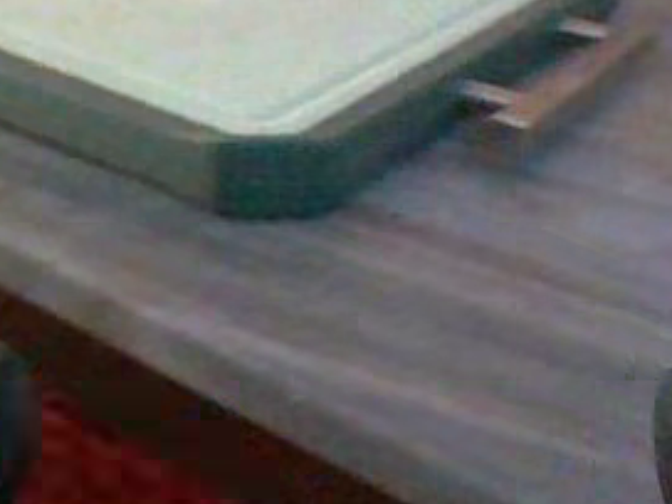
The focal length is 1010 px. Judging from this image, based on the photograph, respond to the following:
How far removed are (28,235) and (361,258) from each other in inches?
3.48

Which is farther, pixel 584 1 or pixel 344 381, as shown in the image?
pixel 584 1

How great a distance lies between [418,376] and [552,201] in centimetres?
9.5

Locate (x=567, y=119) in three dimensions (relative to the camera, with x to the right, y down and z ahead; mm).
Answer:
(76, -43, 342)

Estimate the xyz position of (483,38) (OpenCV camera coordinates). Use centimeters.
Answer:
(5.0, -7.3, 35.9)

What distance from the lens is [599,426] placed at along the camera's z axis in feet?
0.722

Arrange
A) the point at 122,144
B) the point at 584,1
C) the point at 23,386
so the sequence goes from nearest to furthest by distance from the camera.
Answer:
the point at 23,386 → the point at 122,144 → the point at 584,1

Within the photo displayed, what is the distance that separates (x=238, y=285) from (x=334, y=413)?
49 mm

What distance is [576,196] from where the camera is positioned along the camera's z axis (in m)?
0.305

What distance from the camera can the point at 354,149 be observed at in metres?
0.283

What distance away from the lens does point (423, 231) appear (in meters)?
0.281

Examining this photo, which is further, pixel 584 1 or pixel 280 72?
pixel 584 1

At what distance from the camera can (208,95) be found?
29.1cm

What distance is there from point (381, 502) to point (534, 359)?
0.164ft

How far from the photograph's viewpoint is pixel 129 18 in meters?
0.340

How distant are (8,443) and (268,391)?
0.142 m

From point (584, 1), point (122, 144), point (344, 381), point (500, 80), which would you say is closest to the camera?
point (344, 381)

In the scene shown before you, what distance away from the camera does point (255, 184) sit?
27.0 centimetres

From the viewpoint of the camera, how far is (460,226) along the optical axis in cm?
28.4

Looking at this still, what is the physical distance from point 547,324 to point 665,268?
0.154 ft

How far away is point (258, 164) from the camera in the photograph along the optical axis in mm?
268

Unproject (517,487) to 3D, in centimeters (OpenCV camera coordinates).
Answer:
(3.7, 4.8, 20.3)

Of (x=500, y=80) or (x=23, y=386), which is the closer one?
(x=23, y=386)
